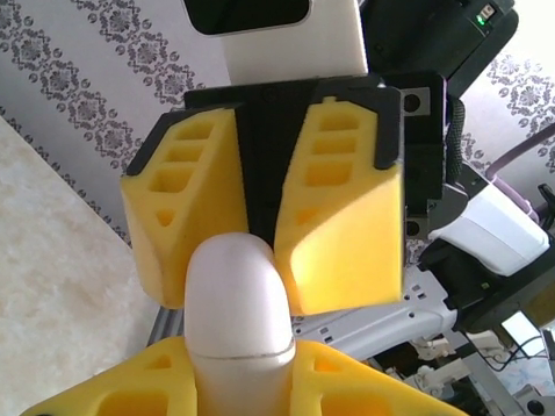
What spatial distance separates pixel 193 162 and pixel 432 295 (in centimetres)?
40.1

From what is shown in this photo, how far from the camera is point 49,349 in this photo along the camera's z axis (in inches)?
17.23

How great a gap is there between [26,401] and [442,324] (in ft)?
1.293

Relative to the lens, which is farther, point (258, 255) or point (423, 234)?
point (423, 234)

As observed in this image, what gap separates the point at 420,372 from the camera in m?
1.413

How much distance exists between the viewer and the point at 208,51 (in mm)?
669

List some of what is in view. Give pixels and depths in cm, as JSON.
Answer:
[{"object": "charging case", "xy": [237, 303], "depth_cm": 8.1}]

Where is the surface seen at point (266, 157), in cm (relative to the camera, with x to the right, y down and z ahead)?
(-0.4, -1.8, 16.6)

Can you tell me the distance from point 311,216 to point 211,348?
0.033m

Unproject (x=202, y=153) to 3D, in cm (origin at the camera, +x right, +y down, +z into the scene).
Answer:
(-2.1, -1.5, 12.4)

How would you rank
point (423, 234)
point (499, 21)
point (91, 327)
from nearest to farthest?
point (423, 234) < point (499, 21) < point (91, 327)

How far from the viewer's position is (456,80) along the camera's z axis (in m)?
0.237

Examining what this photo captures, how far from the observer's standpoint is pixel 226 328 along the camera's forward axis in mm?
80

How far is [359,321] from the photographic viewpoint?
0.466 m

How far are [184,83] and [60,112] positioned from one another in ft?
0.661

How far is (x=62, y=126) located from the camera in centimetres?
69.5

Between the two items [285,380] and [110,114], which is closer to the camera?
[285,380]

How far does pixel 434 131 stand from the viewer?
0.160 meters
